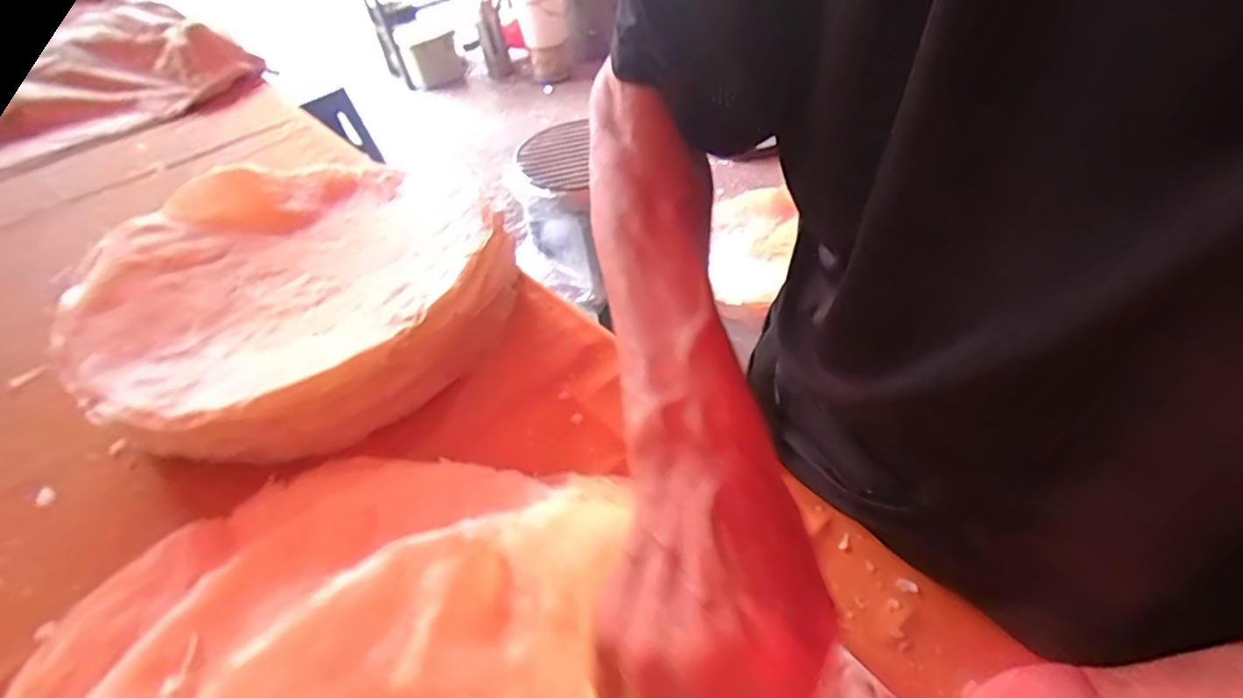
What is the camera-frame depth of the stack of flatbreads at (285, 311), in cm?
56.4
